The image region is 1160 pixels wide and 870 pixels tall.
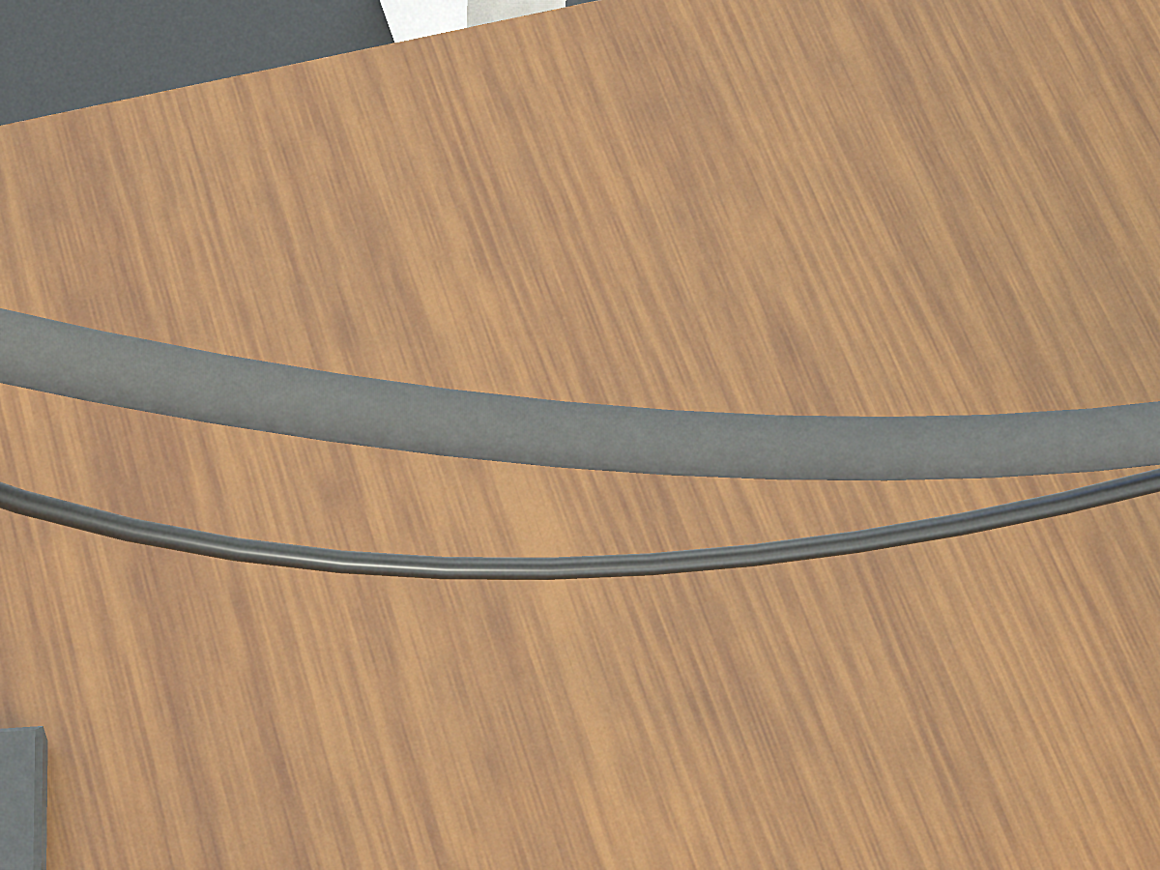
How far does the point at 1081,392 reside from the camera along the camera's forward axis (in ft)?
2.715

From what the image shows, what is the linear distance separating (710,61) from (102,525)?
43.2 centimetres

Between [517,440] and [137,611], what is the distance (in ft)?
1.003

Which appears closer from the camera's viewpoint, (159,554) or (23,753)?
(23,753)

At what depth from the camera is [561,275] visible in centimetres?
84.0

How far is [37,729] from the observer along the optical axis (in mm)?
731

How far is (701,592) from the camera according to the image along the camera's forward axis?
0.782 metres

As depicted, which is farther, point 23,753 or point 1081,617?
point 1081,617

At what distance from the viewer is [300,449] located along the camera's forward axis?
2.626 ft

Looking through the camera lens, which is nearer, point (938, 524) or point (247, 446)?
point (938, 524)

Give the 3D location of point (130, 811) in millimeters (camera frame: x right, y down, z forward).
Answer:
(-132, 110, 735)

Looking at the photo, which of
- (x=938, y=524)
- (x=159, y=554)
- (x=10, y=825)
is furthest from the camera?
(x=159, y=554)

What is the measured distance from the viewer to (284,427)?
0.478m

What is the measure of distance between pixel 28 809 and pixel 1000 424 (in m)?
0.333

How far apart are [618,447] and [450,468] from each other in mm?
304

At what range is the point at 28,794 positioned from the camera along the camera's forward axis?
2.362ft

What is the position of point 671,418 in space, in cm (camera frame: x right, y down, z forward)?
(1.8, -0.3, 50.5)

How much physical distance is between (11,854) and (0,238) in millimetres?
225

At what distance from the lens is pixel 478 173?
86.0 centimetres

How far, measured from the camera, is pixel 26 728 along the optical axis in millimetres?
731

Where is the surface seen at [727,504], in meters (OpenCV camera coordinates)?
(0.047, 0.022, 0.799)

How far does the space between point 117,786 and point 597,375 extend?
8.08 inches

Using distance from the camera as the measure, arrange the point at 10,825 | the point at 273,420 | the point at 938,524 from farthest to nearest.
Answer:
the point at 10,825
the point at 938,524
the point at 273,420
